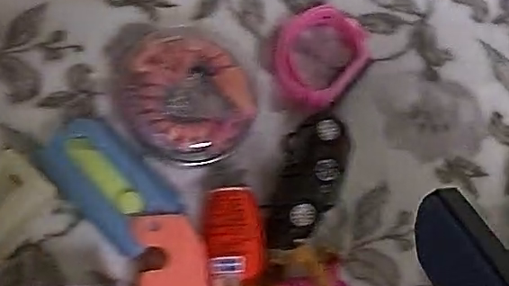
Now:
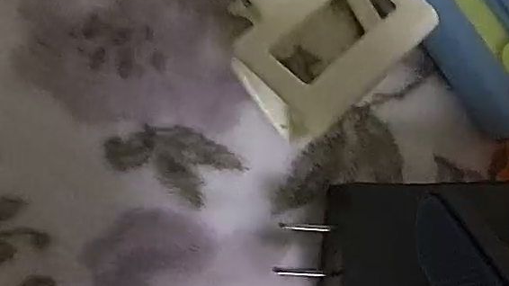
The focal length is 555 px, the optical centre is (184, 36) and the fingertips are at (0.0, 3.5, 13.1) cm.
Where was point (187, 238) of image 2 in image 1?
out of view
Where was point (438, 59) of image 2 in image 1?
[80, 207]
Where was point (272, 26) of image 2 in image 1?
out of view
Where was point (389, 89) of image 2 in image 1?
[54, 230]
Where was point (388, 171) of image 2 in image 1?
[54, 281]
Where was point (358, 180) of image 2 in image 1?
out of view
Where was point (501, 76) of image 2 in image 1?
[118, 216]
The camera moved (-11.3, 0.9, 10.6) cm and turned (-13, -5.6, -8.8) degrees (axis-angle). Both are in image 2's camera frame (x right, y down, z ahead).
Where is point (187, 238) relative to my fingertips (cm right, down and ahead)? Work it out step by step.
Same point in image 1: out of view, so can't triangulate
Estimated depth ~ 15.1 cm
Right of the camera ~ 0.1 cm
Down from the camera ~ 5.8 cm
Offset = (right, down, depth) - fingertips = (0.1, 5.8, 15.1) - (0.0, 3.5, 13.1) = (0.1, 2.3, 2.0) cm
Between the fingers? no
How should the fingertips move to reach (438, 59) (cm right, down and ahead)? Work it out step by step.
Same point in image 1: (80, 207)
Lens distortion: too large to triangulate
Estimated depth ~ 16.2 cm
Right of the camera ~ 8.0 cm
Down from the camera ~ 0.7 cm
Offset = (right, down, depth) - fingertips = (8.0, 0.7, 16.2) - (0.0, 3.5, 13.1) = (8.0, -2.8, 3.1) cm
Between the fingers? no
